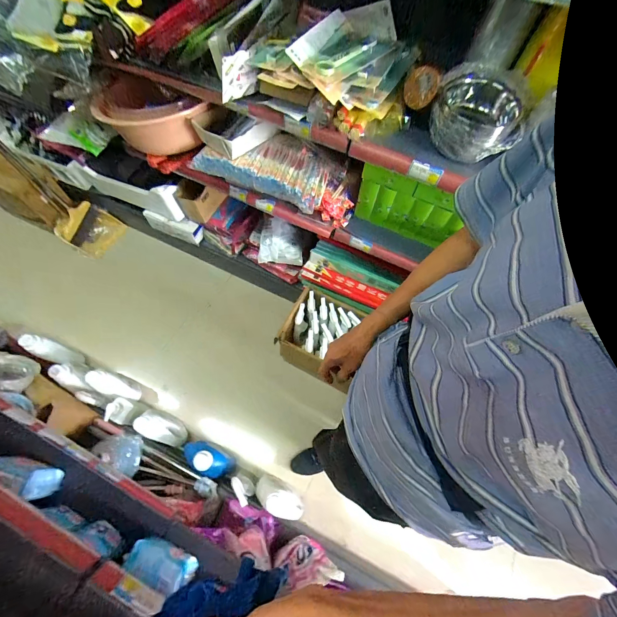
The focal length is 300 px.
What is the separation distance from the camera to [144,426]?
41.96 inches

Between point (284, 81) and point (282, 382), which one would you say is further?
point (282, 382)

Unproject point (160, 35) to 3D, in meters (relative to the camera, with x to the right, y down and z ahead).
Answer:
(-0.337, -0.623, 0.682)

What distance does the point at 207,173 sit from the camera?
1000 mm

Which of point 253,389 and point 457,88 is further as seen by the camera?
point 253,389

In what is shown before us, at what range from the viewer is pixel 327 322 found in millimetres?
1249

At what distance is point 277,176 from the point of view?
924 mm

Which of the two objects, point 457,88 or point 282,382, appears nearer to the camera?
point 457,88

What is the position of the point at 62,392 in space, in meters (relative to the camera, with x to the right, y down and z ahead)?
(-0.863, 0.294, 1.050)

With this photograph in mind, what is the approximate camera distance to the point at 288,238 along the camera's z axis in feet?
4.298

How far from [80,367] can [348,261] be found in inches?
48.13

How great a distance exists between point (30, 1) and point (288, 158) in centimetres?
69.7

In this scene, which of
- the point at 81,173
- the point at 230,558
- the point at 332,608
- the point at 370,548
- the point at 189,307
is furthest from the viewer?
the point at 189,307

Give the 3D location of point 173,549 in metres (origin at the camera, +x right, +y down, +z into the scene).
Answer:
(-0.280, 0.500, 0.620)

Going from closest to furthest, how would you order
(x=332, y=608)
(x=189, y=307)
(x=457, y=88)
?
1. (x=332, y=608)
2. (x=457, y=88)
3. (x=189, y=307)

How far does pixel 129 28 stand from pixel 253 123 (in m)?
0.363

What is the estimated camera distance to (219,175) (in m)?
0.995

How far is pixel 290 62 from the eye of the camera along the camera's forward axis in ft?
2.051

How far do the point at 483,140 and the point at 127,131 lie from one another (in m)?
1.015

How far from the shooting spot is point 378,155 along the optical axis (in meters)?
0.699

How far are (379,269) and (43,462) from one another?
46.01 inches

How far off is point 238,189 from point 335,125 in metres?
0.489

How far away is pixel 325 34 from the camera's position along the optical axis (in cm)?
64.4
